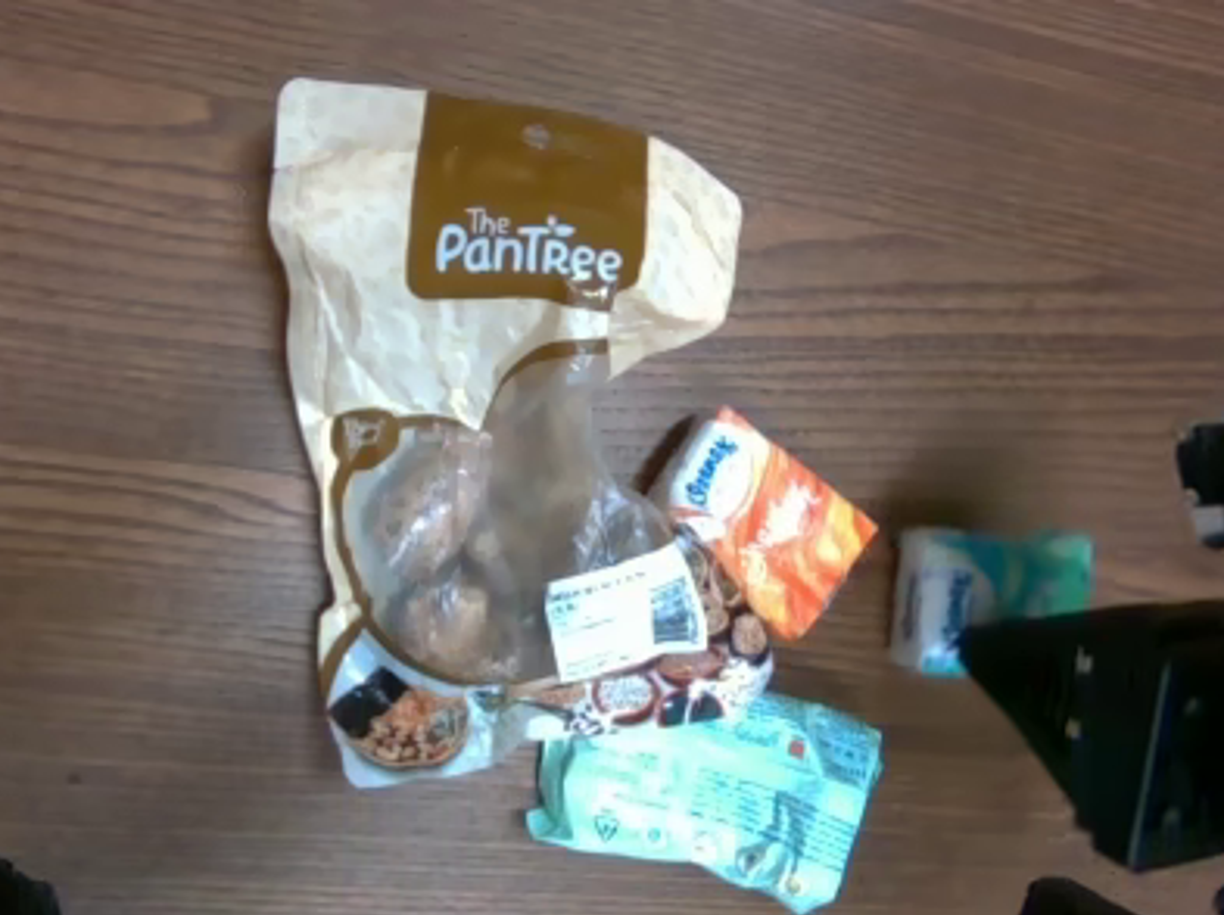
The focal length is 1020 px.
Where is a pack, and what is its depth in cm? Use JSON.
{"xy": [995, 592], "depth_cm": 36.2}
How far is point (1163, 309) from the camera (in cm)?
42.9
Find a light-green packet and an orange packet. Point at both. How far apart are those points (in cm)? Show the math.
Light-green packet: pixel (708, 792), depth: about 34.4 cm
Orange packet: pixel (770, 521), depth: about 34.9 cm
Offset across the image: about 9.5 cm
Depth offset = 34.9 - 34.4 = 0.5 cm
Straight-line distance = sqrt(offset across the image^2 + depth offset^2) = sqrt(9.5^2 + 0.5^2) = 9.5 cm
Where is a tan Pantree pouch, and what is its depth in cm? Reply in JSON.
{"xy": [490, 406], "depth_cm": 31.2}
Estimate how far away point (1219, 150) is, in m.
0.437
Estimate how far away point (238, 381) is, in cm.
33.3
